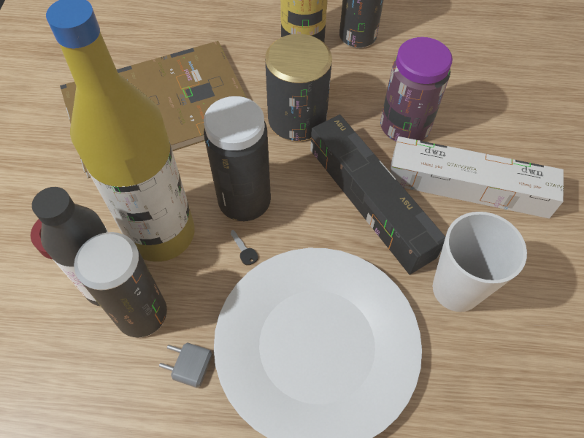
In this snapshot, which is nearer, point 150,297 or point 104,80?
point 104,80

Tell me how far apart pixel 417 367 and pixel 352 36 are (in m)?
0.447

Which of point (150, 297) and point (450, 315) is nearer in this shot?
point (150, 297)

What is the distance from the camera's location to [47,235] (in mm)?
468

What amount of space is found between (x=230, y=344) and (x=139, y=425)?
112 millimetres

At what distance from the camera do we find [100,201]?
64.4 centimetres

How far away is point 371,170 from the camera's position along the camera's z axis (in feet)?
2.014

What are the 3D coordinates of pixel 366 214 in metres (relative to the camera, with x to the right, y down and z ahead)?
(0.084, -0.004, 0.623)

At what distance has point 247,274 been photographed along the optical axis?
581mm

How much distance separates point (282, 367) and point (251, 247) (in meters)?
0.139

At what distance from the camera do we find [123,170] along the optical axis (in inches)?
17.98

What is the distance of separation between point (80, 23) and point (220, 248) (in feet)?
1.007

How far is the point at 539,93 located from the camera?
2.399ft

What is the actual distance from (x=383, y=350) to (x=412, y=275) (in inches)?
3.67

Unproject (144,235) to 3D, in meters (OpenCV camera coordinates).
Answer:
(-0.146, 0.016, 0.553)

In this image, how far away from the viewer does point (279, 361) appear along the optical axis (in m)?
0.549

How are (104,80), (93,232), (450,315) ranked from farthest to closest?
(450,315), (93,232), (104,80)

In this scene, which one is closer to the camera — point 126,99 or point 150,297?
point 126,99

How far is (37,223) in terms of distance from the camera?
23.92 inches

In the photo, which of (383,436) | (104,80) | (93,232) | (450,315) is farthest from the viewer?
(450,315)

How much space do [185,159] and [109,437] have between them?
32.0 centimetres

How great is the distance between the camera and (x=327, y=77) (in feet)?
2.014

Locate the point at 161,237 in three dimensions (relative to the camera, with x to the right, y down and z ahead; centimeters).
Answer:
(-13.2, 1.9, 56.4)
